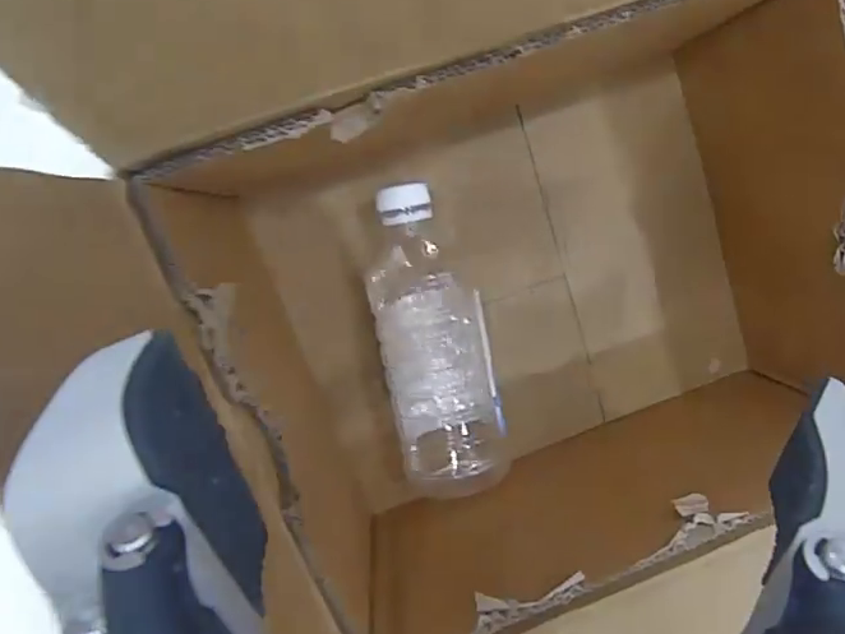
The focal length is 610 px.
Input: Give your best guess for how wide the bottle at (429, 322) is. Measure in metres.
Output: 0.065
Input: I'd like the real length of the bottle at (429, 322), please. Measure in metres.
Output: 0.186
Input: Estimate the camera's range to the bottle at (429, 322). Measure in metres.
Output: 0.360
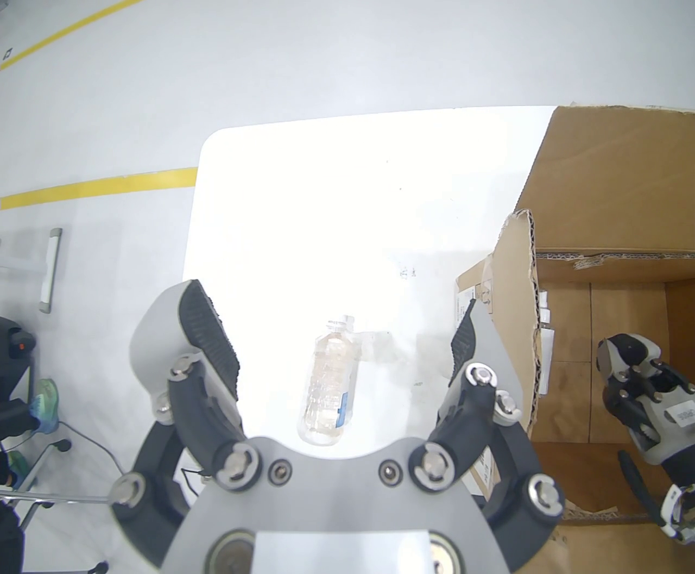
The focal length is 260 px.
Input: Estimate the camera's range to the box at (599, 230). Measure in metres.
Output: 0.198
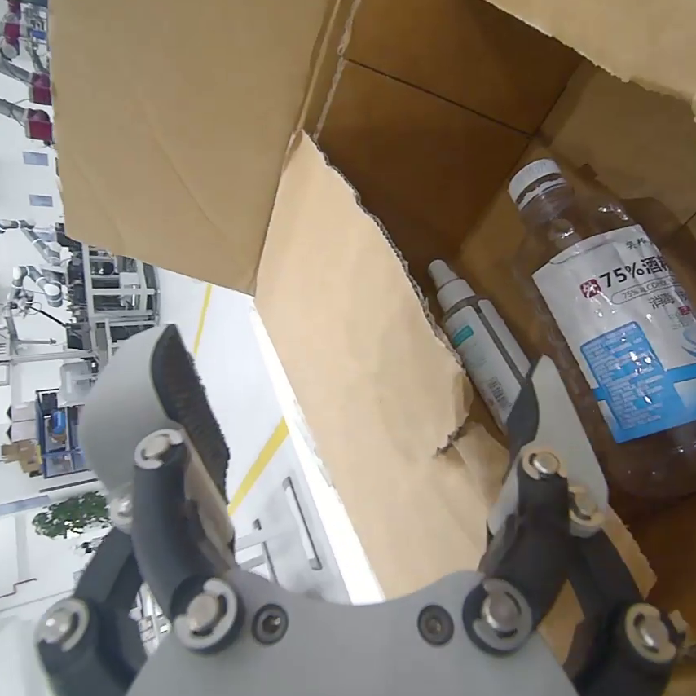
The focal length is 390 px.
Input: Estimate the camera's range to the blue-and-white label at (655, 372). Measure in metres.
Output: 0.162
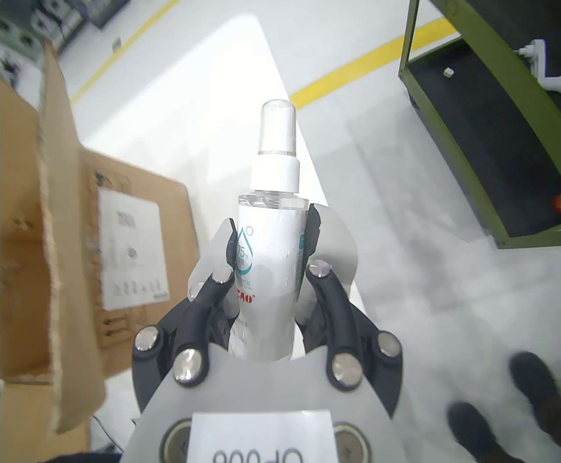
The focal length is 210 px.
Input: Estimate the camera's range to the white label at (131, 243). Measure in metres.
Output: 0.233
